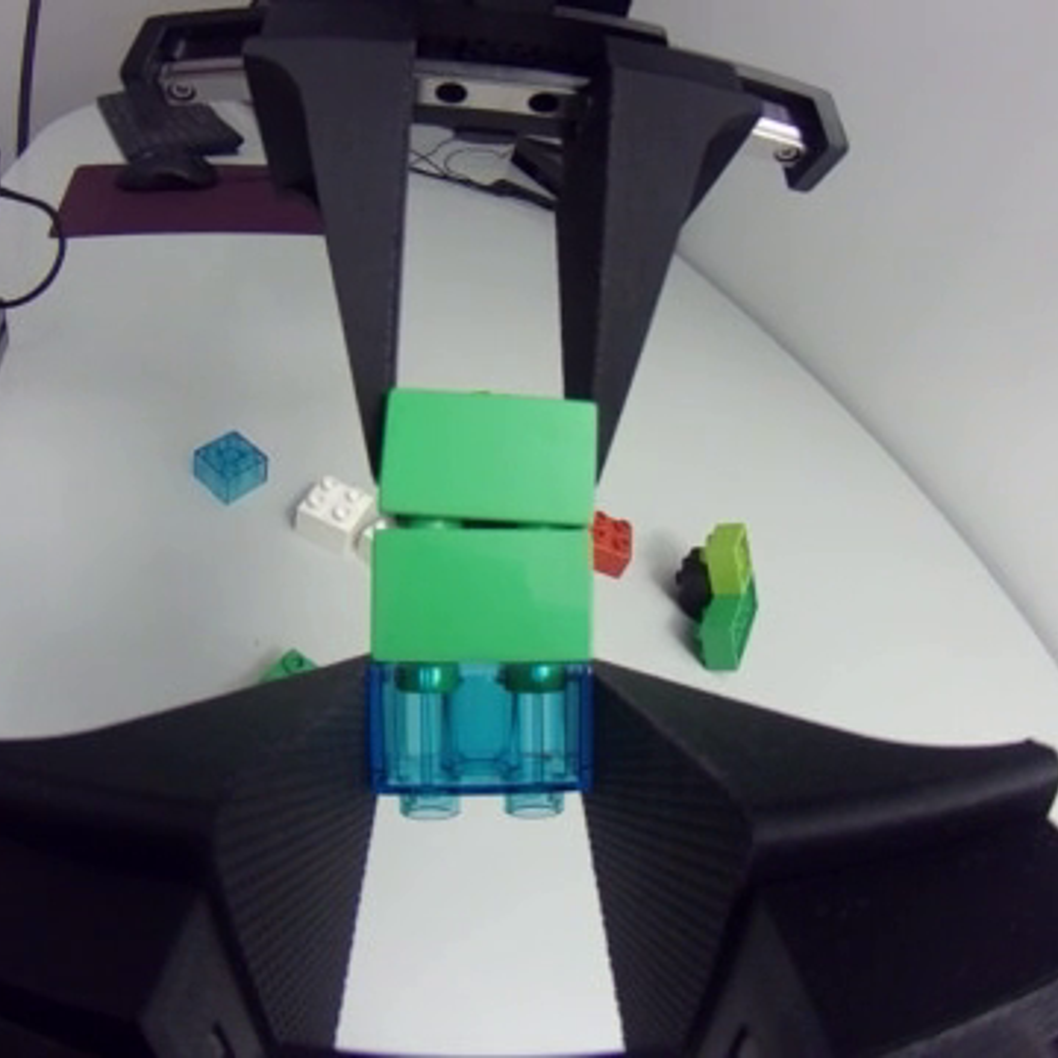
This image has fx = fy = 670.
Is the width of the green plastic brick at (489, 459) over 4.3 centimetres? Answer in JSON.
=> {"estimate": false}
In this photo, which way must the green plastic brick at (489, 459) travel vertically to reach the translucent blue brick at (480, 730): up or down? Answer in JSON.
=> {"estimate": "down"}
